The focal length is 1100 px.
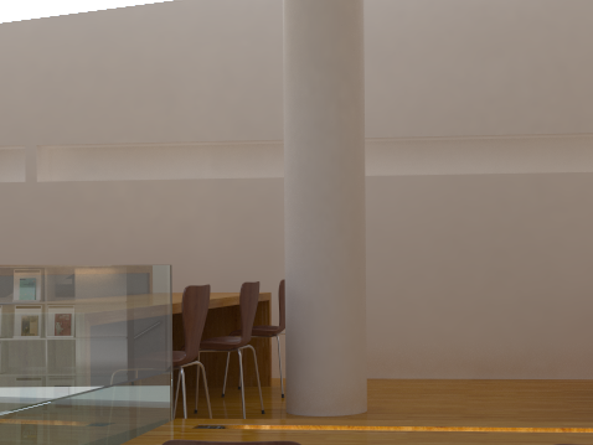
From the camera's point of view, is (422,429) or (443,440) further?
(422,429)

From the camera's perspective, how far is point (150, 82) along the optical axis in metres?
7.81

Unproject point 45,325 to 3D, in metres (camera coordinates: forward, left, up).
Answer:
(3.96, 0.89, -0.37)

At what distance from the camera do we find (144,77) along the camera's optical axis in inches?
308

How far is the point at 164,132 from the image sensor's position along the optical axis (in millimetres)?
7776

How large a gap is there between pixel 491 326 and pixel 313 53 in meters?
2.57

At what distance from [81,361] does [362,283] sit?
82.9 inches

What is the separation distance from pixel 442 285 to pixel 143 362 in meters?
3.78

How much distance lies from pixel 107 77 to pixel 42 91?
0.48m

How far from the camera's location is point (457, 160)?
25.0ft

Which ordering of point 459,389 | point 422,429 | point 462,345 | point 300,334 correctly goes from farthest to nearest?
point 462,345 → point 459,389 → point 300,334 → point 422,429

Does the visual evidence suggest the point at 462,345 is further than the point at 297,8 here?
Yes

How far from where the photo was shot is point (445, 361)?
24.1 feet

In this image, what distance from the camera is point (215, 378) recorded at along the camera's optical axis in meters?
7.10

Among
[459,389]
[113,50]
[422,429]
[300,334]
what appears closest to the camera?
[422,429]

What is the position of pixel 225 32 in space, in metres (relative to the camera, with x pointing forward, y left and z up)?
(7.73, 0.49, 1.31)

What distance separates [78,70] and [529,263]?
3.42m

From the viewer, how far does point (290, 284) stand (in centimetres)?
571

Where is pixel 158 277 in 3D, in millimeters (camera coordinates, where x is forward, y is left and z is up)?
(3922, 486, -194)

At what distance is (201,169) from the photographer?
7.95m

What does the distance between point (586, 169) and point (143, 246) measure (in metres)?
3.11

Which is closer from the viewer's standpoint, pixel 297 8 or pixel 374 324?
pixel 297 8

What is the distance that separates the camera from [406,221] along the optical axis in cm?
744
